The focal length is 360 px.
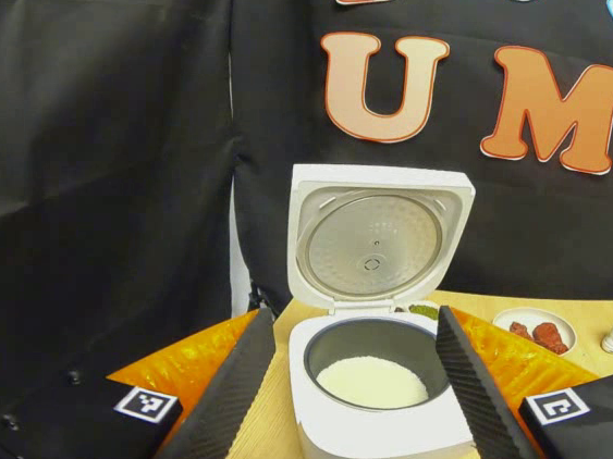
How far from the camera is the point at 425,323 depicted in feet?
1.65

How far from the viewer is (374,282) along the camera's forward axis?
0.51 meters

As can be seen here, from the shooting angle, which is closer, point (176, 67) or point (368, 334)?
point (368, 334)

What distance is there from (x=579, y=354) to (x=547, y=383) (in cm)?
71.0

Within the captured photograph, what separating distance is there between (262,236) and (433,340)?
758 millimetres

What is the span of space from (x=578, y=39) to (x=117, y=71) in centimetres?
105.7

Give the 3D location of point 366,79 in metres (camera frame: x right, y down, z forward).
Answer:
(0.146, -0.427, 0.794)

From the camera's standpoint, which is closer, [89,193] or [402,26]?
[89,193]

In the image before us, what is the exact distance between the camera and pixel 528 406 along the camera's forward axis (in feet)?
0.22

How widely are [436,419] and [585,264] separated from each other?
763 millimetres

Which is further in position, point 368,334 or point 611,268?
point 611,268

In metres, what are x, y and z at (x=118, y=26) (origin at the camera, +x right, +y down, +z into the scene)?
(-0.402, -0.430, 0.511)

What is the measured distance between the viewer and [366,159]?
2.923 feet

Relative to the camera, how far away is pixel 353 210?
1.365ft

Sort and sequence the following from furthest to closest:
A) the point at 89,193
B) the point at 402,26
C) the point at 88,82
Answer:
the point at 402,26 > the point at 89,193 > the point at 88,82

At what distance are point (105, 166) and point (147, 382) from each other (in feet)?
2.11

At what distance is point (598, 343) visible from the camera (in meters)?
0.54

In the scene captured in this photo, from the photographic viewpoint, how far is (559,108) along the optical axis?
615 millimetres

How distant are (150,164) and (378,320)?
601 millimetres

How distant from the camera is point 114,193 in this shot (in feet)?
2.11

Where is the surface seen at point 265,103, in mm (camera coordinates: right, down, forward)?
(-127, -404, 936)

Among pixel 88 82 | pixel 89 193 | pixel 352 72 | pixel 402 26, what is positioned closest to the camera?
pixel 88 82

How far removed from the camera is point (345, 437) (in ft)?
0.94
